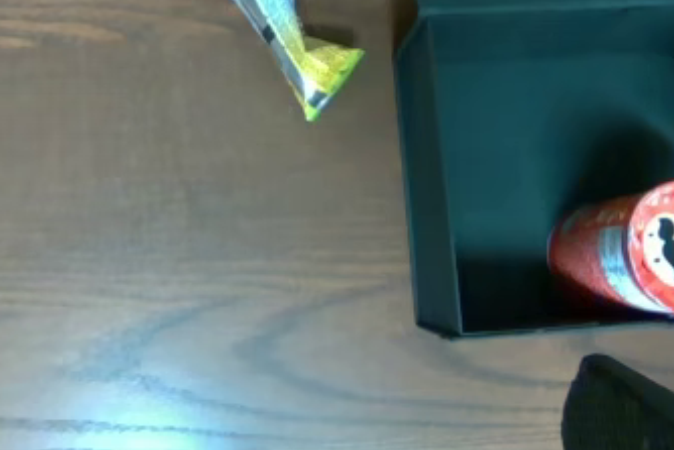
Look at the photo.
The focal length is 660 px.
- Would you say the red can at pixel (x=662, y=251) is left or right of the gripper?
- Right
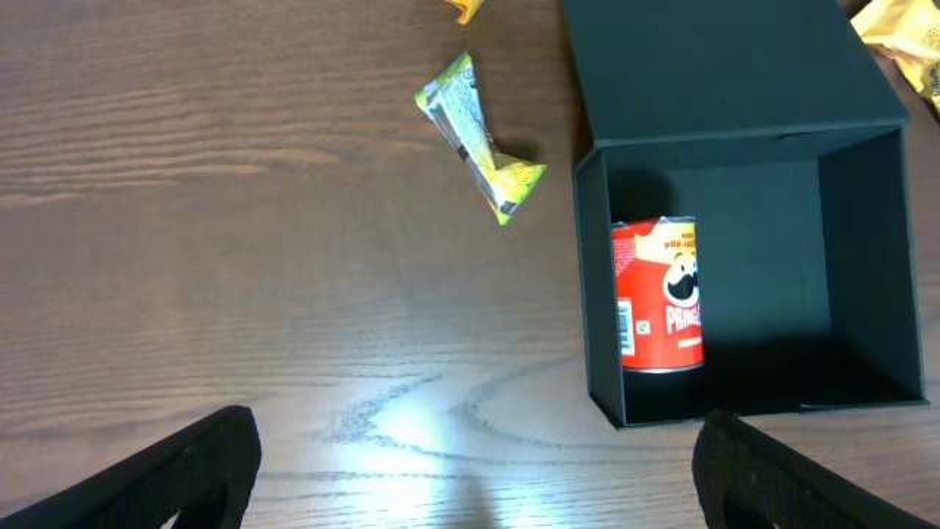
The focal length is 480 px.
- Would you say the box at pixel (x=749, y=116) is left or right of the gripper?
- Right
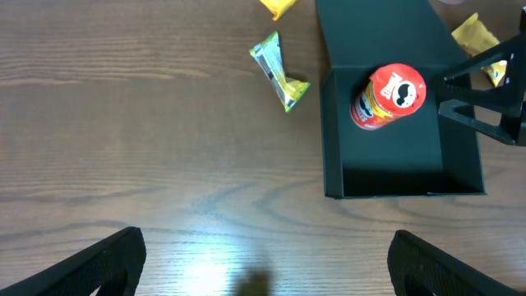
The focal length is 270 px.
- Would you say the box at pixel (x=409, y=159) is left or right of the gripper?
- Right
